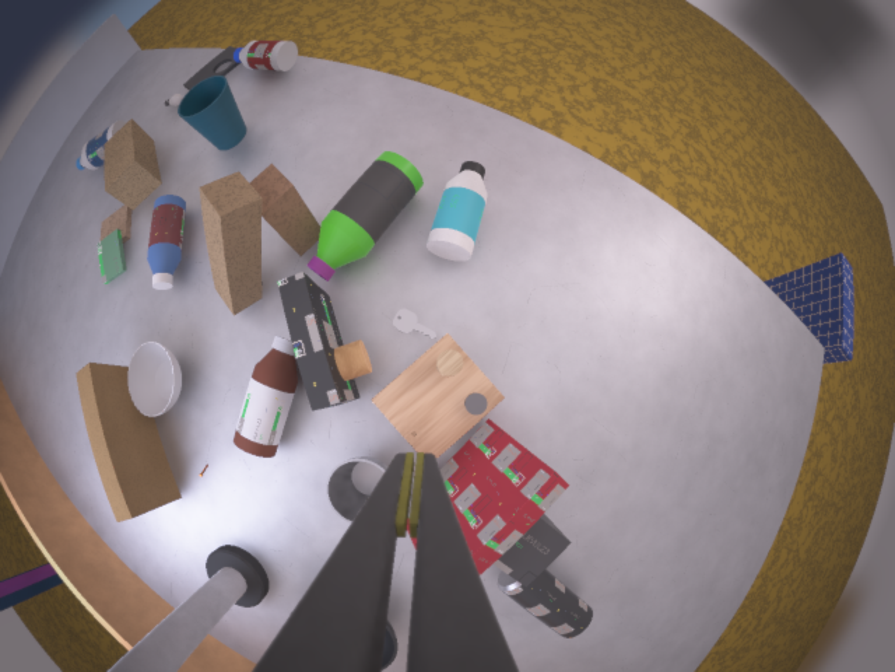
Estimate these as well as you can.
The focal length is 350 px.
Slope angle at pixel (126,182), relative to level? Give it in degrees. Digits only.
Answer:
89
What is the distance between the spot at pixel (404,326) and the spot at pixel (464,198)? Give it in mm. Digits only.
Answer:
154
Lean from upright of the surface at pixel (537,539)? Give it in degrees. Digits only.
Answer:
90
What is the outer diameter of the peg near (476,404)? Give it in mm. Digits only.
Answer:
22
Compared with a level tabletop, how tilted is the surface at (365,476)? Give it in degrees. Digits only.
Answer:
0
